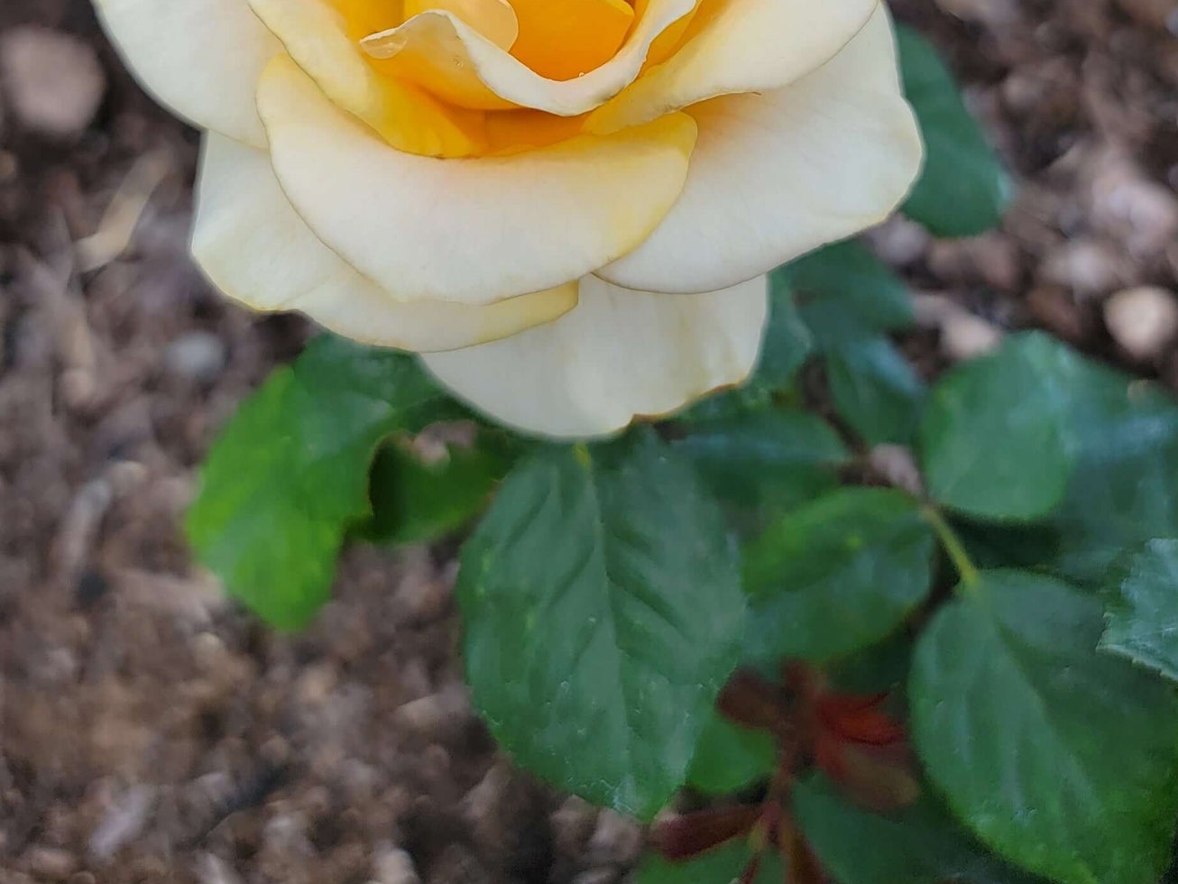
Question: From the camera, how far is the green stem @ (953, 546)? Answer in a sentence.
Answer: The depth is 252 millimetres.

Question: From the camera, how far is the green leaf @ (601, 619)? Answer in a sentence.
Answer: The depth is 233 millimetres.

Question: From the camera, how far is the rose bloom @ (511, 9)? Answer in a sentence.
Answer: The depth is 193 millimetres.

